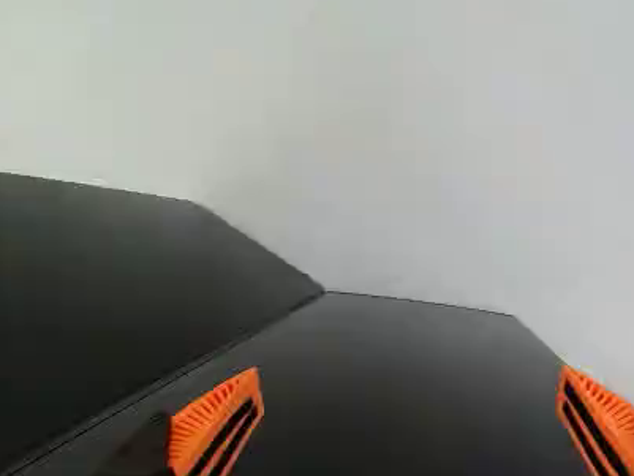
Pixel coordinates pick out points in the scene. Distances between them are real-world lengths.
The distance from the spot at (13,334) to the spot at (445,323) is 22.5 in.
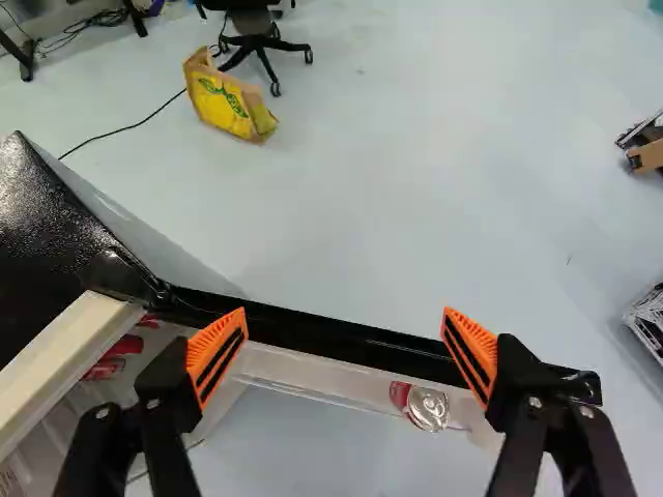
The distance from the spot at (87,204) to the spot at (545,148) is 76.5 in.
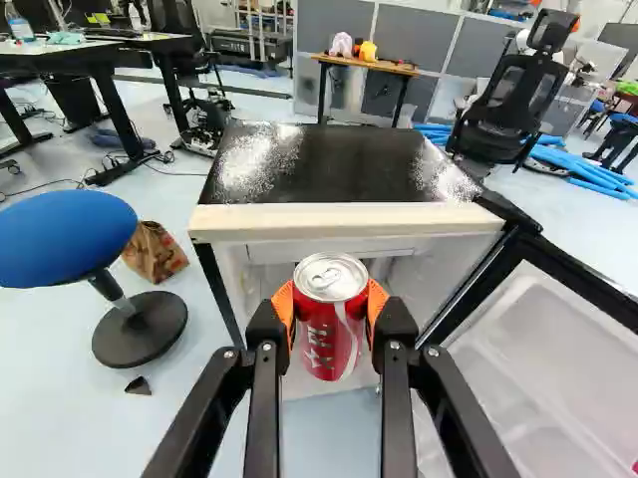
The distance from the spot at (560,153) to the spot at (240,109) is 152.8 in.
